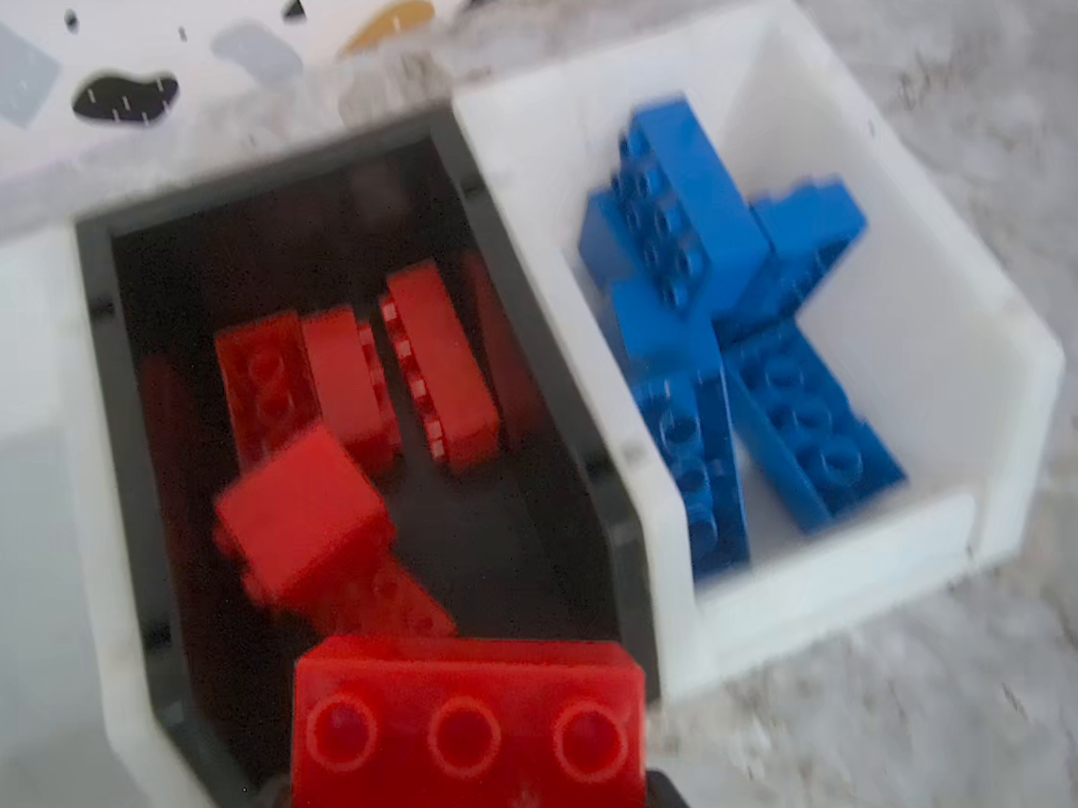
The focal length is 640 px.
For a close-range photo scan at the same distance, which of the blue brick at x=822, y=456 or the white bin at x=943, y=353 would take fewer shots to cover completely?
The blue brick

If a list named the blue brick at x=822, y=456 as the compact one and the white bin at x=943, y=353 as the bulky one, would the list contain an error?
No

